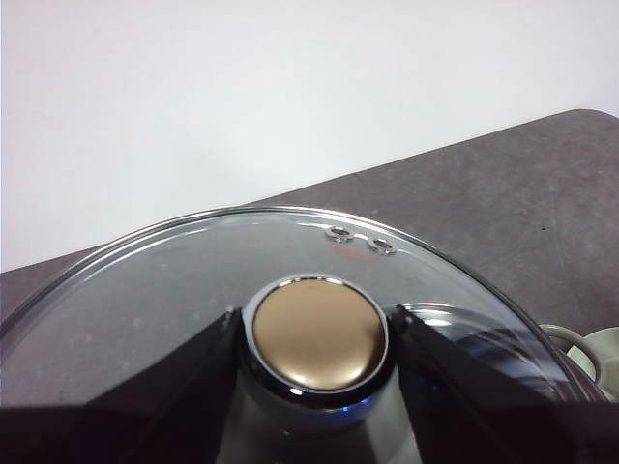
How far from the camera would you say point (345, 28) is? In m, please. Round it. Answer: 0.68 m.
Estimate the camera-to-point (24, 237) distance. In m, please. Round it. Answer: 0.70 m.
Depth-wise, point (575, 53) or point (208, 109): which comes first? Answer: Point (208, 109).
